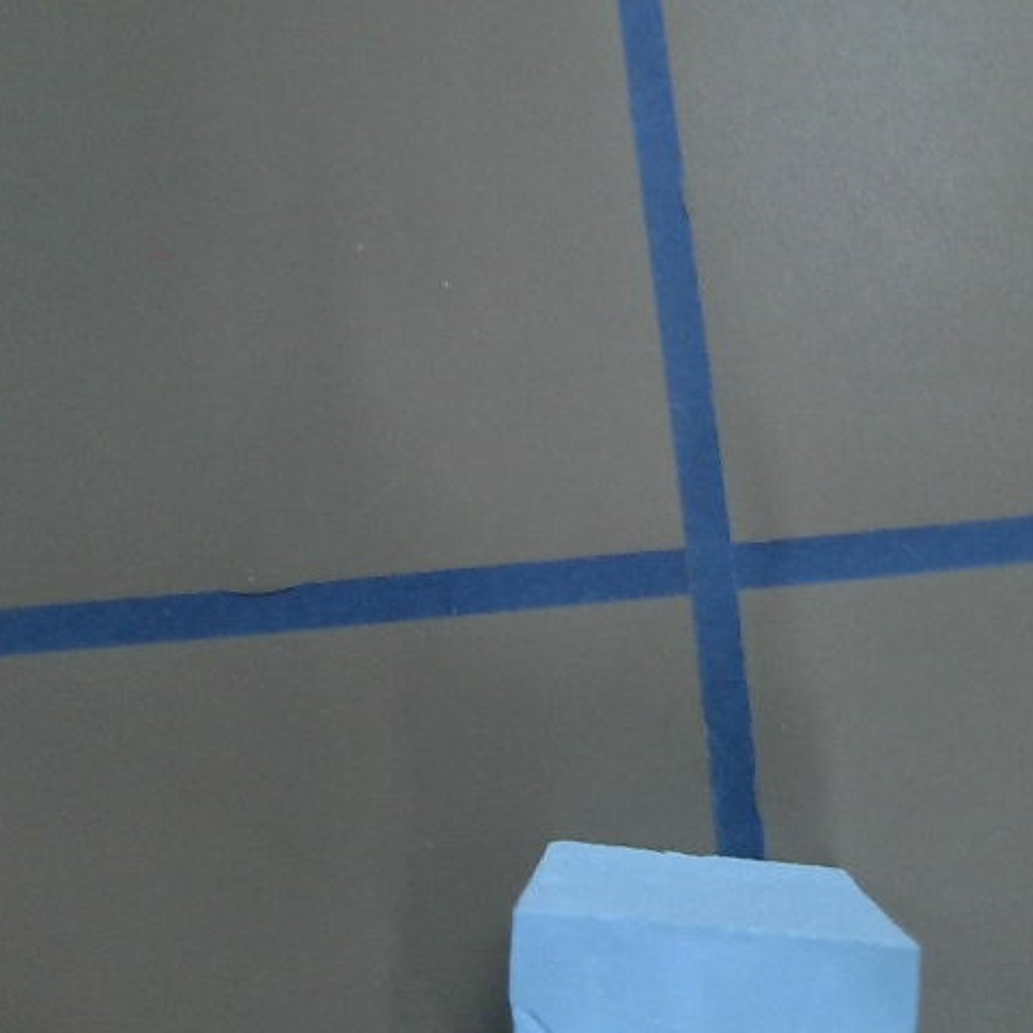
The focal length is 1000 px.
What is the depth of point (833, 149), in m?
0.226
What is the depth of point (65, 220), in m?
0.226
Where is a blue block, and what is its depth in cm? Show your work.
Position in the image: (633, 941)
Opposite edges: (513, 937), (907, 937)
Size in pixels = 907 − 513 = 394 px
True size ≈ 5.5 cm
Depth = focal length × true size / size in pixels = 1000 × 5.5 / 394 = 14.0 cm
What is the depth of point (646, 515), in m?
0.214
